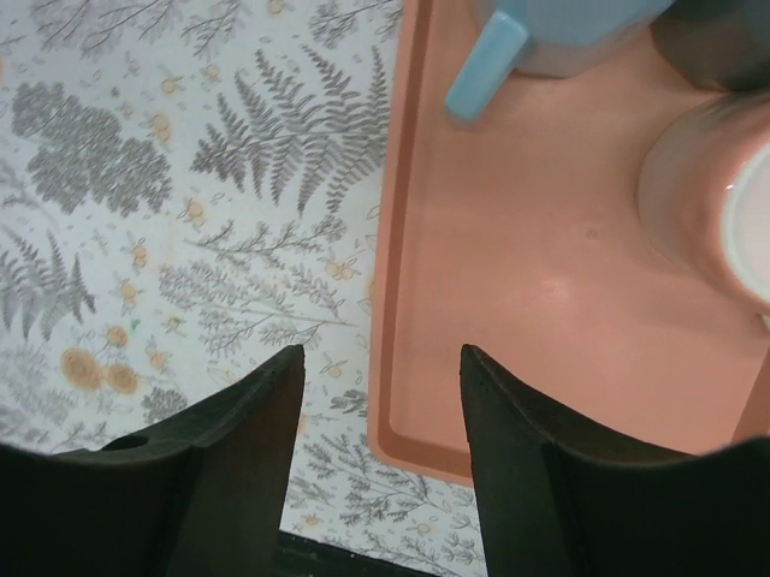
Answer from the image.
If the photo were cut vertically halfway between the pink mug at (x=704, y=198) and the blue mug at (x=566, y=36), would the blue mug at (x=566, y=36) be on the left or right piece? Left.
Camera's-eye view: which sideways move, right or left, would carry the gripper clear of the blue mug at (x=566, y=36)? Left.
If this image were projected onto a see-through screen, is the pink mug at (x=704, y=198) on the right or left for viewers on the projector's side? Right.
